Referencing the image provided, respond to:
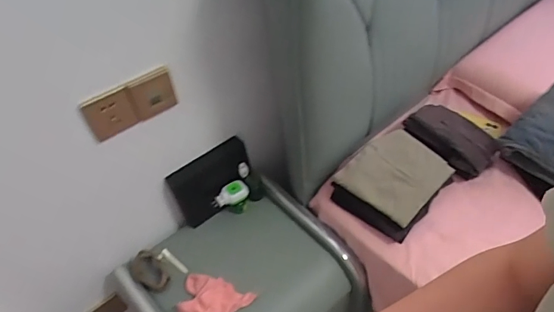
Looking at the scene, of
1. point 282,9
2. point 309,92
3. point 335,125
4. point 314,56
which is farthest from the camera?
point 335,125

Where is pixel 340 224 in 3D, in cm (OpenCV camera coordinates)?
(15.5, 16.6, 99.4)

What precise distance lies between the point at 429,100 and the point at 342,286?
2.002 feet

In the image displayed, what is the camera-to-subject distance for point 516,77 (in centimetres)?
123.2

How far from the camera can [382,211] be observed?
900 mm

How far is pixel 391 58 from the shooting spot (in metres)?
1.31

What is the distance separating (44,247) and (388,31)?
3.482 feet

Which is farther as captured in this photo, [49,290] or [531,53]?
[531,53]

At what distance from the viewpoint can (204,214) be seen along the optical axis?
1.11m

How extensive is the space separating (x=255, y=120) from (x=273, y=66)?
16.7 cm

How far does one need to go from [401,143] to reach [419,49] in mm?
460

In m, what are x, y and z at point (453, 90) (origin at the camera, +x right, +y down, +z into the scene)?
(0.525, -0.197, 1.185)

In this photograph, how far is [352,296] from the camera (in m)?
1.02

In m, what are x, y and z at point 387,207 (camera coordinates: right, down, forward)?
(0.246, 0.114, 0.895)

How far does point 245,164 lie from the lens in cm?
110.0

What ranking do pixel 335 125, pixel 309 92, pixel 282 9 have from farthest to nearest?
1. pixel 335 125
2. pixel 309 92
3. pixel 282 9

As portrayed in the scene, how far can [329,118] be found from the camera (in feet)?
3.60

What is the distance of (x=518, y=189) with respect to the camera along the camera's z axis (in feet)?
3.12

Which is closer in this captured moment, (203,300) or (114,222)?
(203,300)

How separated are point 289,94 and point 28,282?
2.523ft

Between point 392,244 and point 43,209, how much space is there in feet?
2.69

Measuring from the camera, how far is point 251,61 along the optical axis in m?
0.91

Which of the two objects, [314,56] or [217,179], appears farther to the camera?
[217,179]
